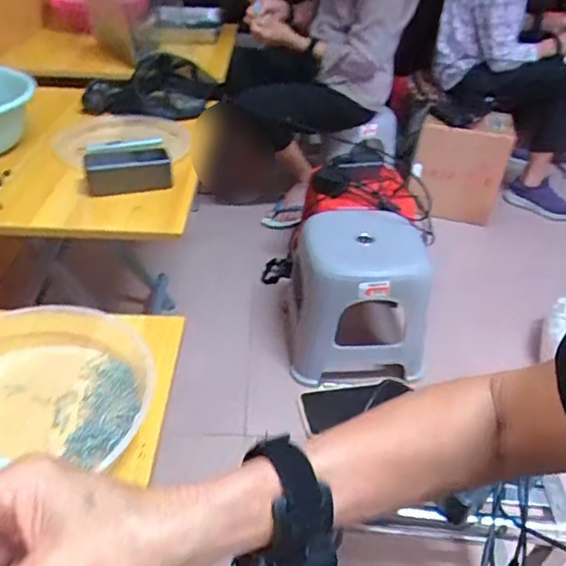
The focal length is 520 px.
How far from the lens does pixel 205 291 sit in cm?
137.6

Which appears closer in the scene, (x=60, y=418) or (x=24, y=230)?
(x=60, y=418)

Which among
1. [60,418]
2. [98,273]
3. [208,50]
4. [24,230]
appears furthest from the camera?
[208,50]

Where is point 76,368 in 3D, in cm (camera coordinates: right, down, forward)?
(-20.7, 8.6, 51.8)

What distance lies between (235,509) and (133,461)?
0.755 ft

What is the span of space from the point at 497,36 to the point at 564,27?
310mm

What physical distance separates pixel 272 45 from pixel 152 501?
157.6cm

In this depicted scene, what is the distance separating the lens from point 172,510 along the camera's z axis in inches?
9.33

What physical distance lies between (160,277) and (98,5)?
2.509 ft

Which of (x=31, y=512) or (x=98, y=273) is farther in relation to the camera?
(x=98, y=273)

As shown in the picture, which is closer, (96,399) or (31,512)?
(31,512)

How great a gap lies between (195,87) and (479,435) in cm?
106.8

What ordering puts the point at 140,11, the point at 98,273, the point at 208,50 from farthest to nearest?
the point at 140,11, the point at 208,50, the point at 98,273

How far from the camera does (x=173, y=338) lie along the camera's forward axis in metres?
0.570

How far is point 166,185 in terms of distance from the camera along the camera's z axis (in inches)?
32.48

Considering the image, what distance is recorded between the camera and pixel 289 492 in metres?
0.261

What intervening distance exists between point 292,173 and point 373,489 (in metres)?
1.465

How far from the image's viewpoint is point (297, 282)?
1.193 metres

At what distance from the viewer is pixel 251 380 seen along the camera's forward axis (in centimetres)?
118.2

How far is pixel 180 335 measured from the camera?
57.8 centimetres

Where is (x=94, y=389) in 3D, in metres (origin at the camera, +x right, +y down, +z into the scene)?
(-0.182, 0.102, 0.498)

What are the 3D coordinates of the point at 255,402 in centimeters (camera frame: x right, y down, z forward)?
(-6.2, 26.6, 115.4)

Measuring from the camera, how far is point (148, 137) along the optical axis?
39.10 inches
